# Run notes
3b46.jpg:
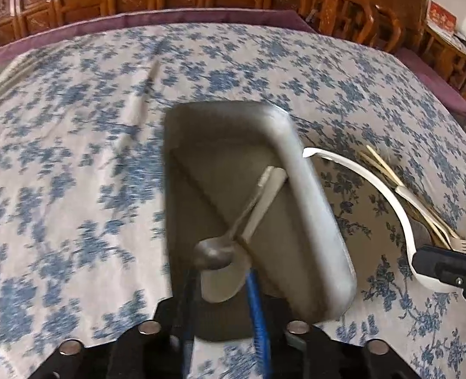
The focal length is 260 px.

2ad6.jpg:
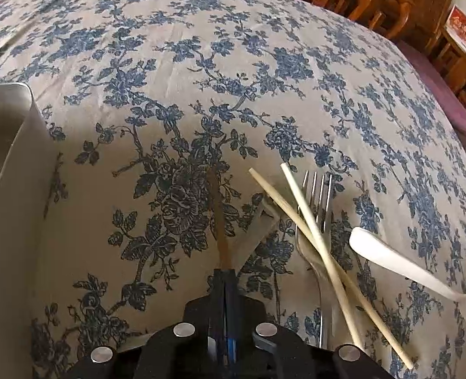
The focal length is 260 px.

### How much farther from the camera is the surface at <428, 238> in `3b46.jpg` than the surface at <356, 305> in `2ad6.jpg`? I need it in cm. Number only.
9.4

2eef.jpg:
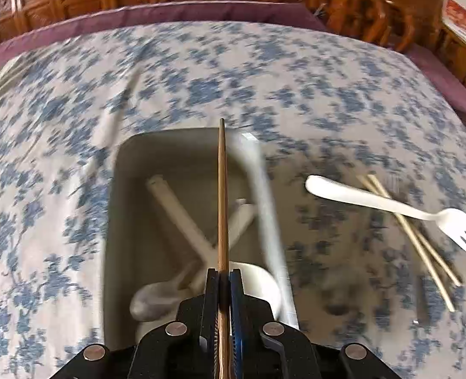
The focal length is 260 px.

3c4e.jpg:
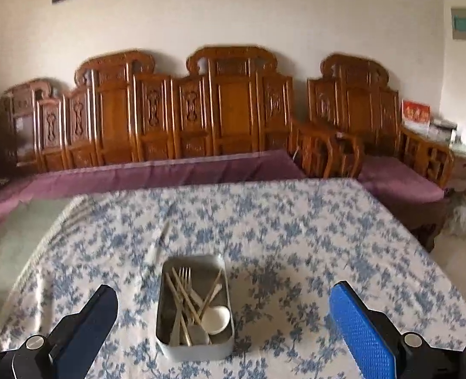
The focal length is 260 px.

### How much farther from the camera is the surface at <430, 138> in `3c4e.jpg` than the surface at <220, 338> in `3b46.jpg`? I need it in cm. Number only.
116.4

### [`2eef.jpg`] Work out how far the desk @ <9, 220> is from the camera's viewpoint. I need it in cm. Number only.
21.7

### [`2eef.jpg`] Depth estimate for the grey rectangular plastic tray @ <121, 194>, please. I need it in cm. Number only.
20.9

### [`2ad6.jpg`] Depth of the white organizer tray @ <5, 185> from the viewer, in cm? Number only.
8.3

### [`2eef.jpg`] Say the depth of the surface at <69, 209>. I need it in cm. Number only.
23.3

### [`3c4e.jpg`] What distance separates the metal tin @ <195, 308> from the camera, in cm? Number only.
44.5

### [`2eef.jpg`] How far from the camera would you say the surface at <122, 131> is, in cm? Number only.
29.6

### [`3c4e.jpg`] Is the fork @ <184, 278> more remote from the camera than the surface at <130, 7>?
no

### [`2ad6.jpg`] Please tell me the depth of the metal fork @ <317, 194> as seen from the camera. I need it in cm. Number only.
18.4

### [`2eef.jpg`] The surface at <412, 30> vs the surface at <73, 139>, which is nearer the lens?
surface at <73, 139>

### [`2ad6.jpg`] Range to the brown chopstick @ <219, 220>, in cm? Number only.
15.6

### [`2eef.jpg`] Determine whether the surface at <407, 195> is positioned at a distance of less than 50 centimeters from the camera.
yes

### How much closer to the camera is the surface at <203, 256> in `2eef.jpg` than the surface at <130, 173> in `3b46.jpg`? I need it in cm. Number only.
5.0

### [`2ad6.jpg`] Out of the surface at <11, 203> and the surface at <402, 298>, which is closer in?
surface at <11, 203>

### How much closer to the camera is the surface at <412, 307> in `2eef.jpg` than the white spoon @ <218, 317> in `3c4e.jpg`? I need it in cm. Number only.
21.0

